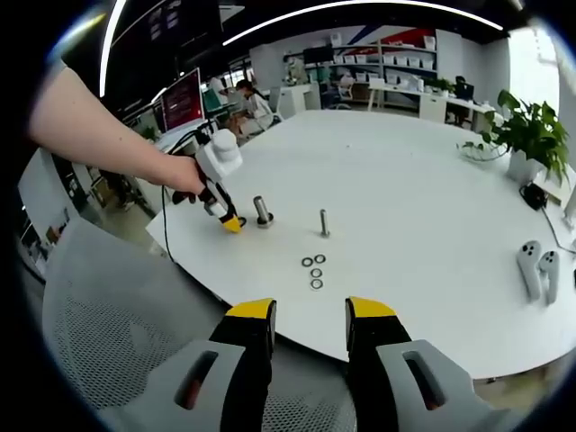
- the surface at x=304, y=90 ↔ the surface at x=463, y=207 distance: 411 centimeters
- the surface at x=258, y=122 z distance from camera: 236 centimeters
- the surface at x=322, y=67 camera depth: 351 centimeters
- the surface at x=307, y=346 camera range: 21 centimeters
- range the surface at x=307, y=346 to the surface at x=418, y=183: 44 centimeters
